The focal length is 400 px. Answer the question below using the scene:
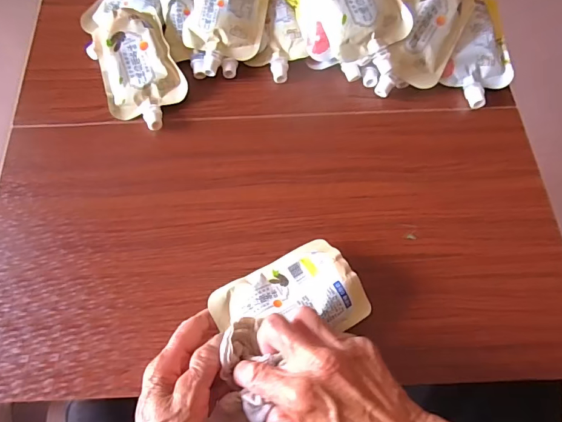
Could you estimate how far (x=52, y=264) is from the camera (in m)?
0.381

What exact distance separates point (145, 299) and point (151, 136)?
18.7cm

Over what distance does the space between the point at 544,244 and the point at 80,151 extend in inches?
19.47

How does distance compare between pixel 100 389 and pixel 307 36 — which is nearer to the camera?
pixel 100 389

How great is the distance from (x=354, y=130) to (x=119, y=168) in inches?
10.45

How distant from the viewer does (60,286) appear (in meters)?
0.371

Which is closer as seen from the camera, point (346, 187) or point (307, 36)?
point (346, 187)

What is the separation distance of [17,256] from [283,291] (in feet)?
0.876

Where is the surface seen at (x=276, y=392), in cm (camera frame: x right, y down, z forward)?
(-0.4, 12.0, 26.4)

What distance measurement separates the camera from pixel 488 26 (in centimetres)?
49.3

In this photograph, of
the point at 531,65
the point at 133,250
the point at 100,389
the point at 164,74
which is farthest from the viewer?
the point at 531,65

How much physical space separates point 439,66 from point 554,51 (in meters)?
1.704

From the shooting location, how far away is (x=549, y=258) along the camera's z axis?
405mm

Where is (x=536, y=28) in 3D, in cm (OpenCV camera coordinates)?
(108.1, -77.4, 178.1)

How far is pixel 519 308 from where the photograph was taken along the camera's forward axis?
386 mm

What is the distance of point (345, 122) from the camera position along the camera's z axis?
458 millimetres

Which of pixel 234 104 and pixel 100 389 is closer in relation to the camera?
pixel 100 389

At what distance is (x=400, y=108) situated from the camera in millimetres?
470

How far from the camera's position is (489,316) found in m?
0.382

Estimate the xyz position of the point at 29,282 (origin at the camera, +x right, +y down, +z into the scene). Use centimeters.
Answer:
(-24.3, 6.9, 37.1)

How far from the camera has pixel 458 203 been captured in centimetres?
42.5

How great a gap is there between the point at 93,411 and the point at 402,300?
32.0cm

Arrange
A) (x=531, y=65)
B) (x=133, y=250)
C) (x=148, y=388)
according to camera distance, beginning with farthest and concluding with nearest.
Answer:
1. (x=531, y=65)
2. (x=133, y=250)
3. (x=148, y=388)
